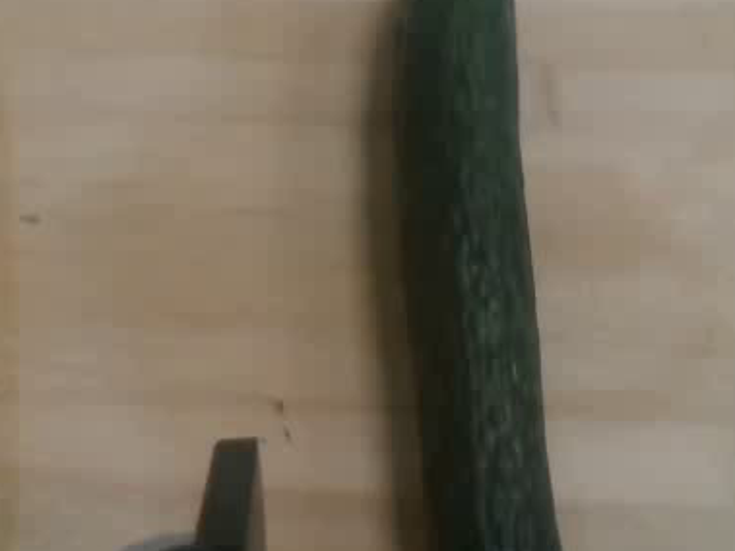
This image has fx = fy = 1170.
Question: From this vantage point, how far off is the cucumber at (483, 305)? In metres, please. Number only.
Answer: 0.306

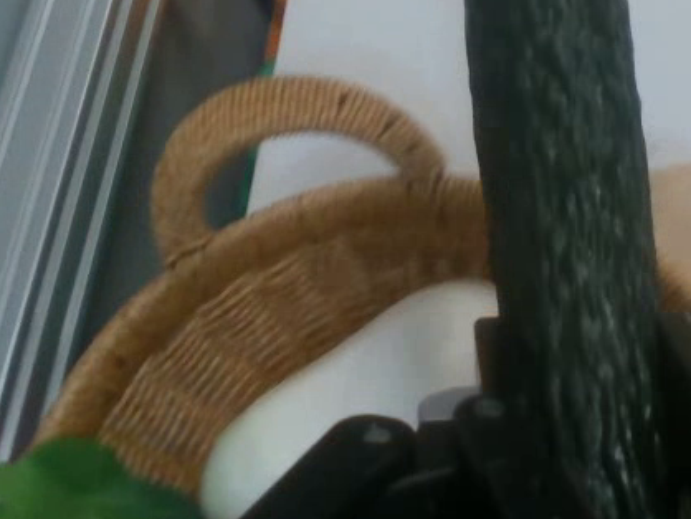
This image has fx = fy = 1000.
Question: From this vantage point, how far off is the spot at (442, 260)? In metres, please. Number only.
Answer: 0.390

